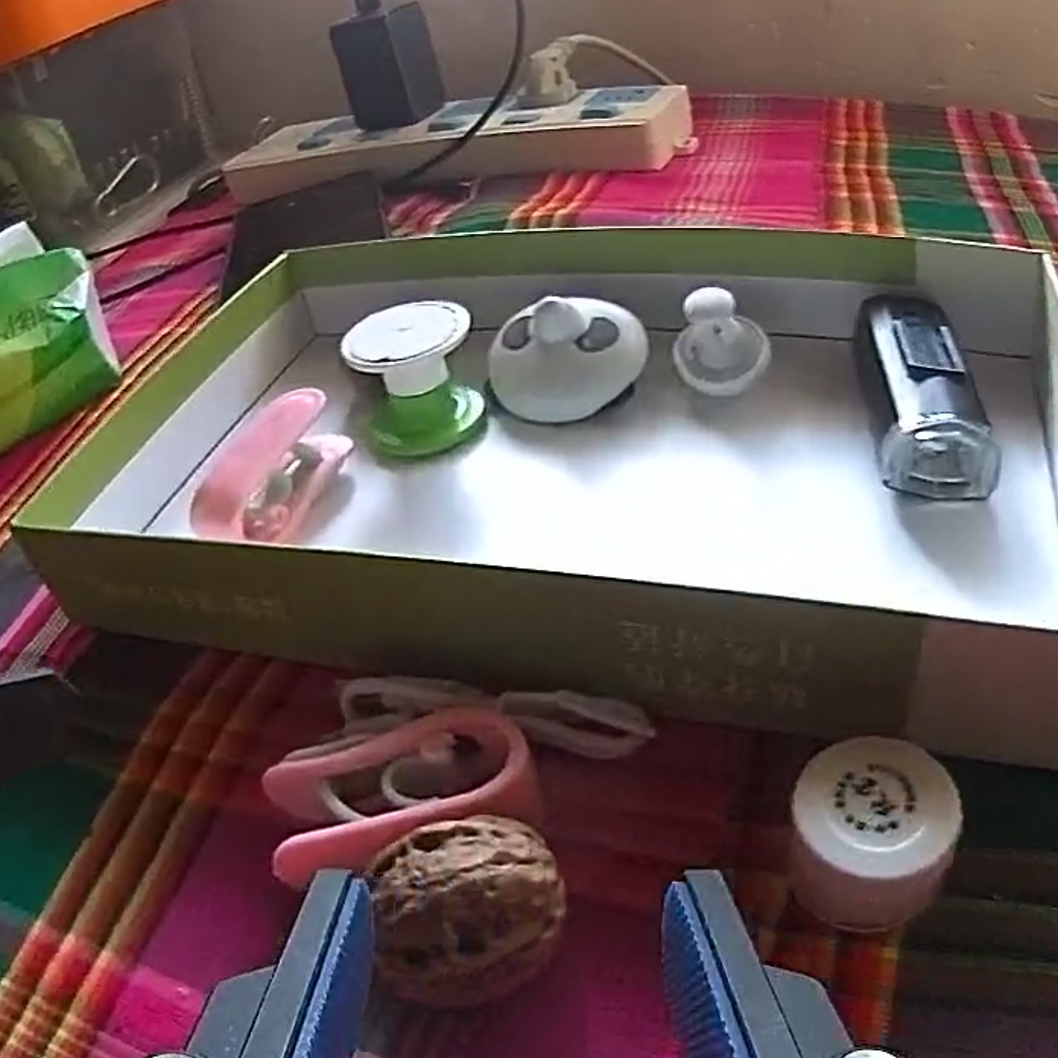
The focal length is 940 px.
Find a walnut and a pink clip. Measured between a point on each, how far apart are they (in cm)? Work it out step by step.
Walnut: at (468, 900), depth ≈ 13.0 cm
Pink clip: at (266, 481), depth ≈ 22.1 cm
Difference in the image plane ≈ 9.5 cm
Depth difference = 22.1 − 13.0 = 9.1 cm
Total distance = √(difference in the image plane² + depth difference²) = √(9.5² + 9.1²) = 13.2 cm
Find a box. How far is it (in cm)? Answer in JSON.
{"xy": [924, 639], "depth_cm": 13.7}
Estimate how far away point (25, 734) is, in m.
0.150
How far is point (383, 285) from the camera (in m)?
0.288
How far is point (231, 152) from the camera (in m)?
0.607
